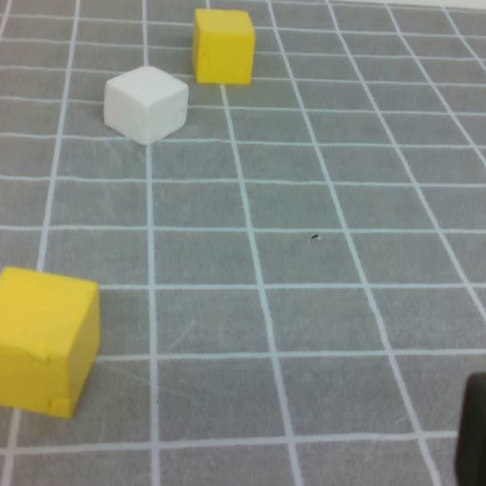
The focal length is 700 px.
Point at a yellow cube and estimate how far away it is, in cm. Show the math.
Location: (30, 342)
Endpoints: (18, 407), (45, 273)
Size in the image = √((45 - 18)² + (407 - 273)²) = 137 px
Real size ≈ 4.7 cm
Distance from the camera = focal length × real size / size in the image = 700 × 4.7 / 137 = 24.0 cm
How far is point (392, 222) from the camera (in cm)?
34.9
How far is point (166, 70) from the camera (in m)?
0.445
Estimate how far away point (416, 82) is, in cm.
46.7
